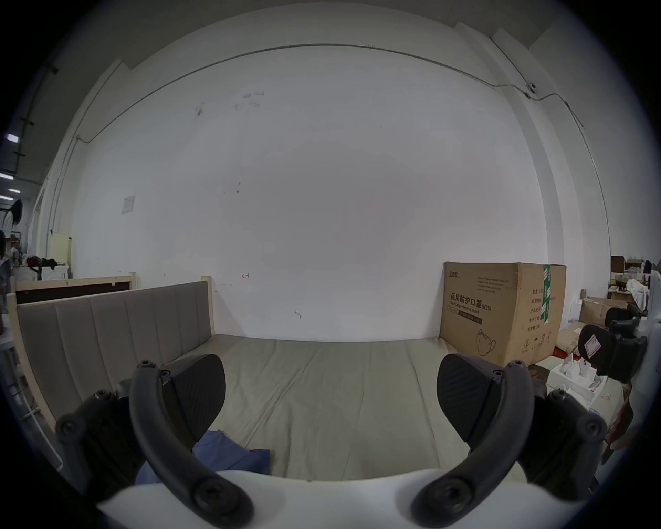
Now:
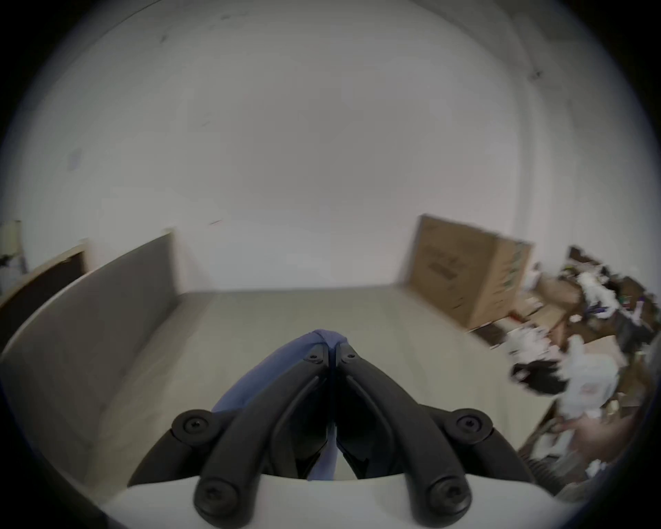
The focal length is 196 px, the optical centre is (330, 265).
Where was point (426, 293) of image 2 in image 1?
[457, 343]
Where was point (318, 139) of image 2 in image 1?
[335, 200]
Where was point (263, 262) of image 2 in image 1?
[289, 314]
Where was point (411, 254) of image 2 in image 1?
[441, 304]
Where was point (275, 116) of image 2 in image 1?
[297, 183]
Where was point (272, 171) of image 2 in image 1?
[296, 231]
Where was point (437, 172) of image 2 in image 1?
[456, 215]
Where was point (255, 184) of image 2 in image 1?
[282, 242]
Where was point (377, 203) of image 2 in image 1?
[397, 255]
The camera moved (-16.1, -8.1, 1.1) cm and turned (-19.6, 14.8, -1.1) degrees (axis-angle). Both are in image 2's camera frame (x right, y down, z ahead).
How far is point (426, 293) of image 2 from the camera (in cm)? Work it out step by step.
Match in image 1: (457, 343)
Lens distortion: too large to triangulate
Depth ≈ 113.3 cm
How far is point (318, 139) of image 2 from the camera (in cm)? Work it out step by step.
Match in image 1: (335, 200)
Lens distortion: too large to triangulate
Depth ≈ 89.3 cm
